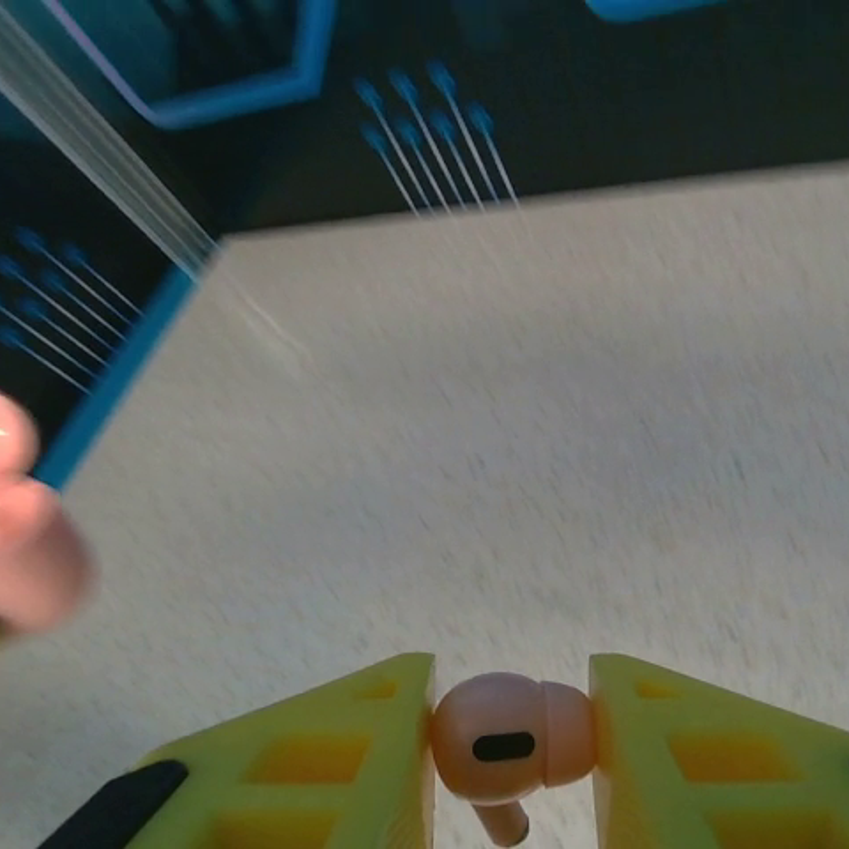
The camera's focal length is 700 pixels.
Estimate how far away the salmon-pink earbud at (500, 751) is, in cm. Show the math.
Physical size ≈ 1.8 cm
Endpoints: (457, 795), (567, 685)
Apparent size = √((567 − 457)² + (795 − 685)²) = 156 px
Distance from the camera = focal length × physical size / apparent size = 700 × 1.8 / 156 = 8.1 cm
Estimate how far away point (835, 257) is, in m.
0.465
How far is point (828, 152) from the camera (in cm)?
50.5
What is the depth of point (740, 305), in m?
0.473
